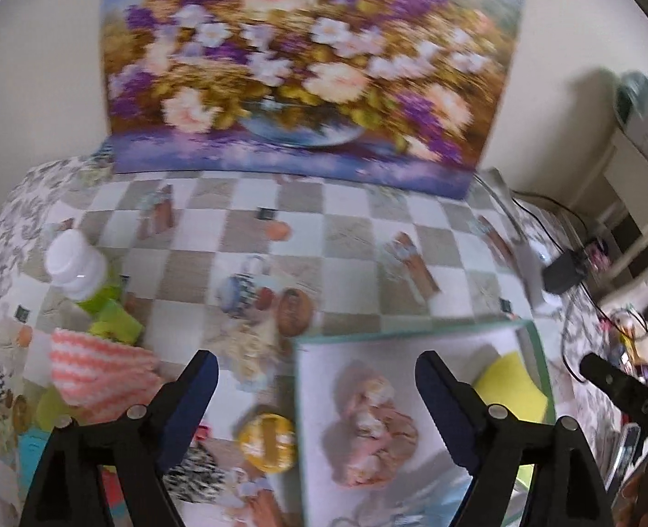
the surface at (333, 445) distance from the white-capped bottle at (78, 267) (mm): 275
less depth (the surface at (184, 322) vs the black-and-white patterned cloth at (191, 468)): black-and-white patterned cloth at (191, 468)
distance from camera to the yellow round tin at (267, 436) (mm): 198
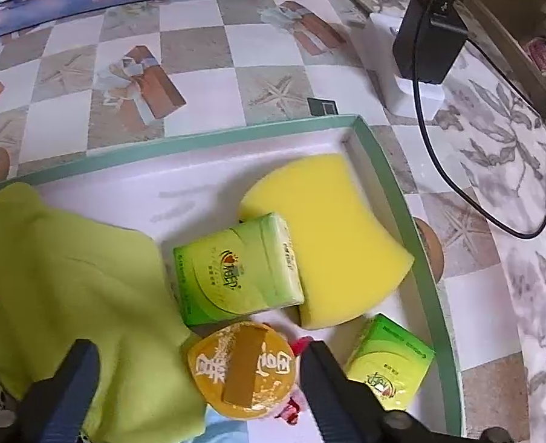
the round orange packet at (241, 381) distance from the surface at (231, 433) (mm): 36
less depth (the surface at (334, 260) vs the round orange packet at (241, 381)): round orange packet at (241, 381)
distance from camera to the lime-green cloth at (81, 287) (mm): 161
